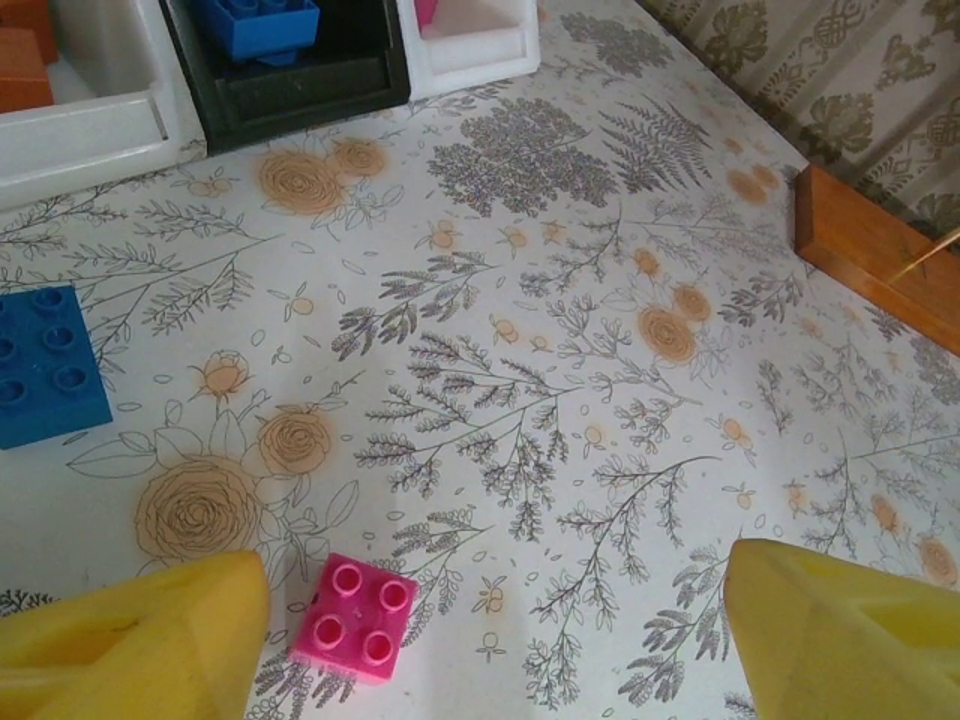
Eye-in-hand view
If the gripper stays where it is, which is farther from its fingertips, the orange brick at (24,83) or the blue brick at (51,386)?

orange brick

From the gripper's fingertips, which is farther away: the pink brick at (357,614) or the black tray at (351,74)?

black tray

